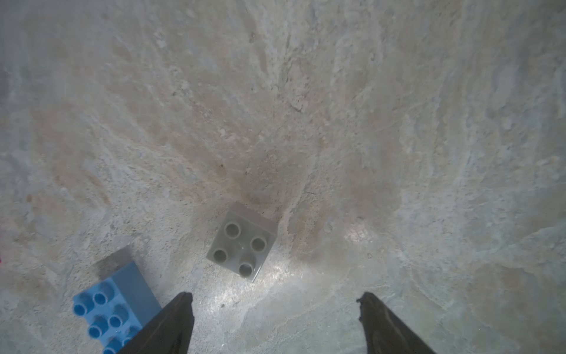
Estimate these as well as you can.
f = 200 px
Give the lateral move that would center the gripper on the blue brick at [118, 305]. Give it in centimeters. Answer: With respect to the gripper tips, the lateral displacement of the blue brick at [118, 305] is 9.9 centimeters left.
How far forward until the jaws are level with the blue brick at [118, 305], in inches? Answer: In the pointing direction, the distance still to close between the jaws and the blue brick at [118, 305] is 0.7 inches.
